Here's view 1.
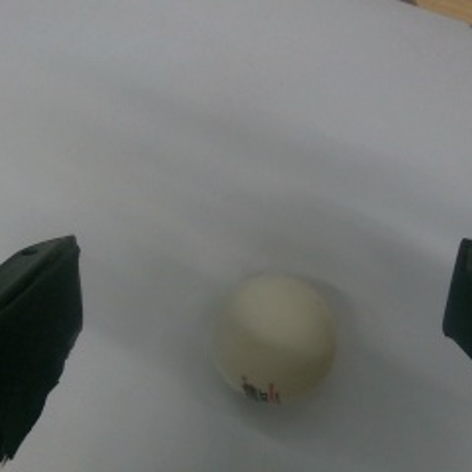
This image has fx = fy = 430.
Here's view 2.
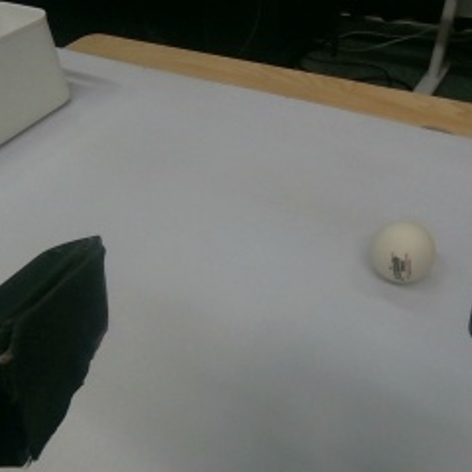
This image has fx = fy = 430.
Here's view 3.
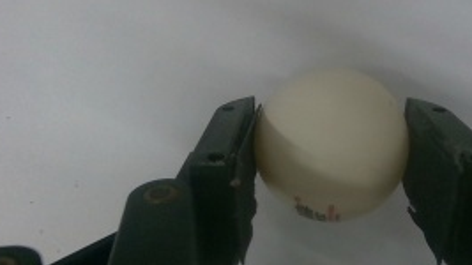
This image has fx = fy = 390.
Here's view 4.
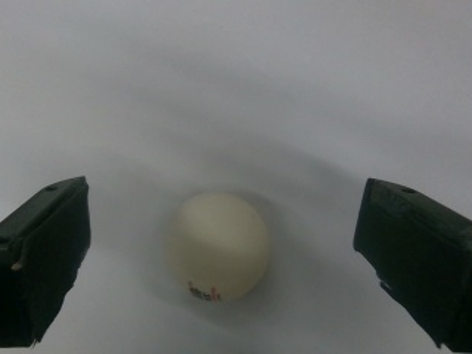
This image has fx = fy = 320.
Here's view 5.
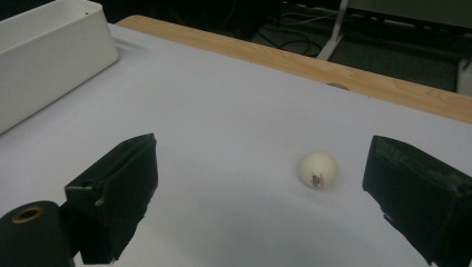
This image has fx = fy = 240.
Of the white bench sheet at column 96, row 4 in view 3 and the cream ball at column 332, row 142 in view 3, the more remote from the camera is the white bench sheet.
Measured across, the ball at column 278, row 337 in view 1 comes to four centimetres.
